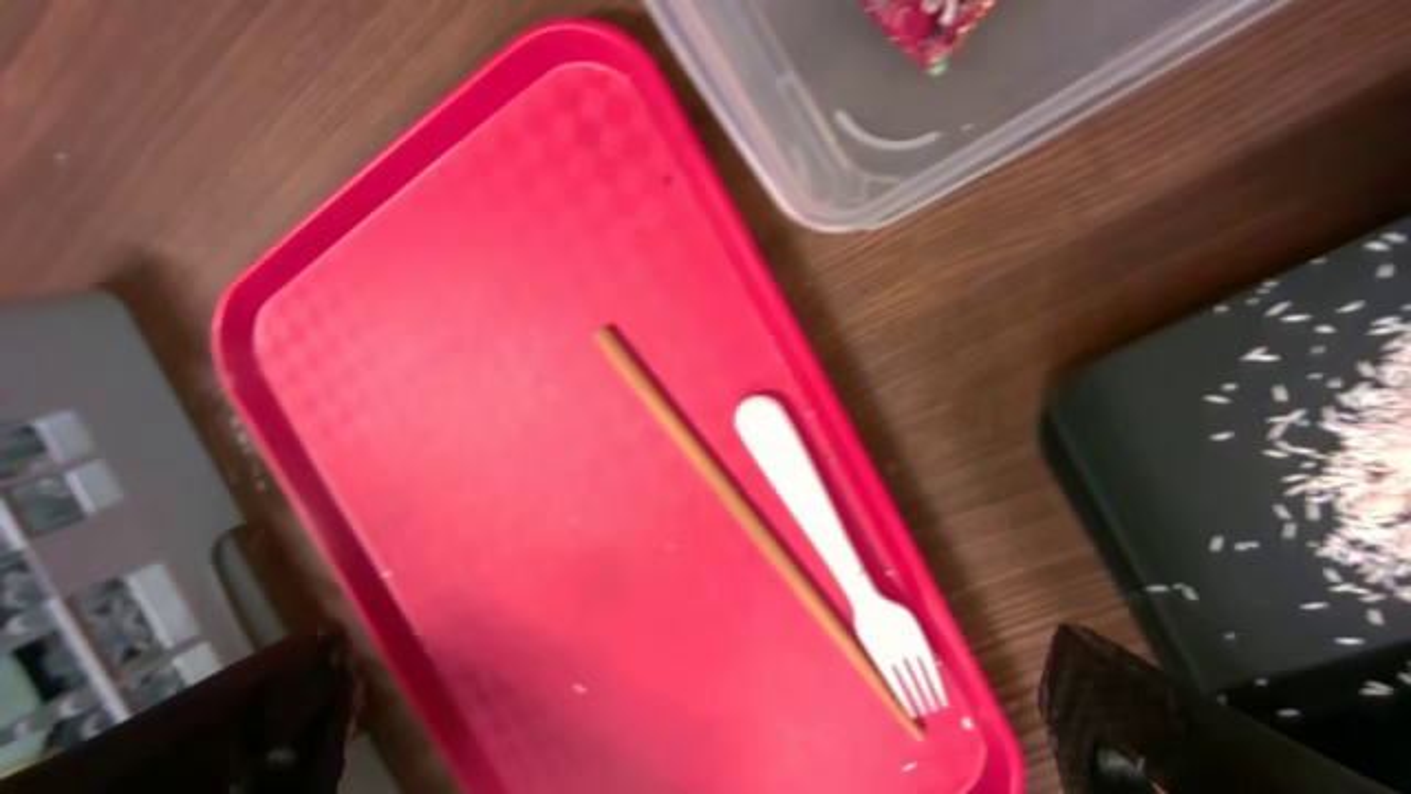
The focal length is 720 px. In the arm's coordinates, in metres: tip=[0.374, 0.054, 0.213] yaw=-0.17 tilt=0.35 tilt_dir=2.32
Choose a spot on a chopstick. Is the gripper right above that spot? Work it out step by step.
Chopstick: pixel (609, 340)
Where the gripper would land: (850, 369)
Offset right in the image ~ -0.109 m
Offset up in the image ~ 0.008 m
Image right, in the arm's axes = (cos(yaw), sin(yaw)) = (cos(-0.17), sin(-0.17)) = (0.986, -0.169)
Image up, in the arm's axes = (-sin(yaw), cos(yaw)) = (0.169, 0.986)
Move = offset right * image right + offset up * image up = -0.109 * (0.986, -0.169) + 0.008 * (0.169, 0.986) = (-0.106, 0.026) m
New position = tip + move = (0.374, 0.054) + (-0.106, 0.026) = (0.268, 0.080) m
Length of the move = sqrt((-0.106)**2 + 0.026**2) = 0.109 m
Lined up (within 0.02 m)? 0.109 >= 0.02, so no
